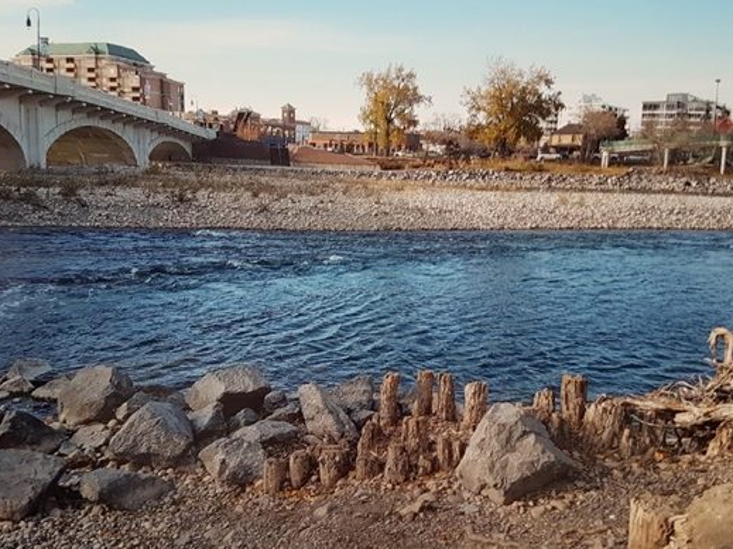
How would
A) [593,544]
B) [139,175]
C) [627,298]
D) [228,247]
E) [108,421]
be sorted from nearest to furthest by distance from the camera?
[593,544] < [108,421] < [627,298] < [228,247] < [139,175]

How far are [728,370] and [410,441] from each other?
13.8ft

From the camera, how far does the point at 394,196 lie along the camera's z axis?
4507cm

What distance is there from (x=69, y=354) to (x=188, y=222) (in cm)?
2194

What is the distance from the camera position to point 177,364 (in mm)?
14035

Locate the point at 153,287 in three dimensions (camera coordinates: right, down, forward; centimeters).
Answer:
(-675, 40, 2195)

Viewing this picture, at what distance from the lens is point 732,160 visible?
255 feet

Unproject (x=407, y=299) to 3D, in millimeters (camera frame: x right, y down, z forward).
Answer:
(1240, 770, 21020)

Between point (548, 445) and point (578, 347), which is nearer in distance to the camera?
point (548, 445)

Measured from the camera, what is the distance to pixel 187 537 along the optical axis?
7385 millimetres

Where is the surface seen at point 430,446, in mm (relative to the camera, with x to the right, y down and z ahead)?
(833, 2260, 9104)

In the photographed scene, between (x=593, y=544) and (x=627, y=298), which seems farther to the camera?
(x=627, y=298)

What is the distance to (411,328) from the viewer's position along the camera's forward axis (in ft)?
57.2

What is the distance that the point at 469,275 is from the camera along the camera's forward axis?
25402 mm

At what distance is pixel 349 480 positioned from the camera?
8484mm

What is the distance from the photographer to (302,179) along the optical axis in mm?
51923

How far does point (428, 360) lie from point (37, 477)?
27.7ft

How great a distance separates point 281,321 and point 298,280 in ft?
19.7

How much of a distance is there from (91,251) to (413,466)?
22.4 metres

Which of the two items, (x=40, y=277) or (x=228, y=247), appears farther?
(x=228, y=247)

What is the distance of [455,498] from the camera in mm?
7878

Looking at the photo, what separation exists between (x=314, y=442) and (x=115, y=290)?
44.6 ft

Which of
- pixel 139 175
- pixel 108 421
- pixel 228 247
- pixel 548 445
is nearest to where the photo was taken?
pixel 548 445
